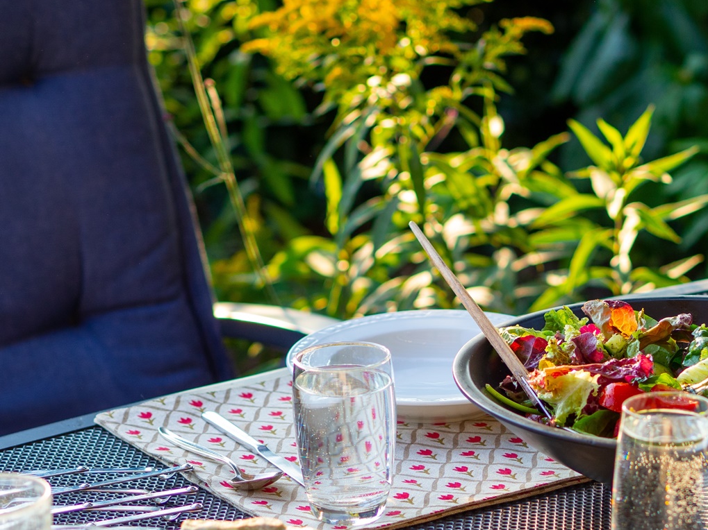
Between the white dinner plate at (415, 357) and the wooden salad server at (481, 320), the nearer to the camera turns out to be the wooden salad server.
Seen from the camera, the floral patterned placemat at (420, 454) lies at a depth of 1.42m.
